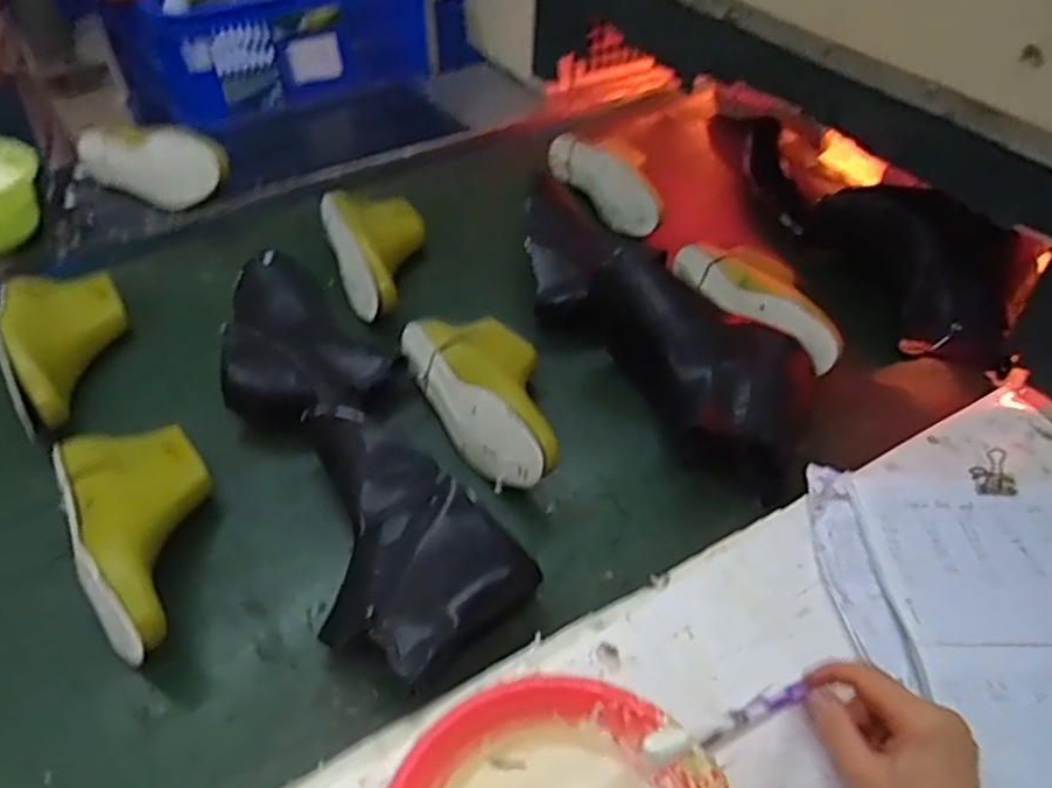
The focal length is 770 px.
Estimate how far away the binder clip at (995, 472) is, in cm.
65.9
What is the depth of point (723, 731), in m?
0.461
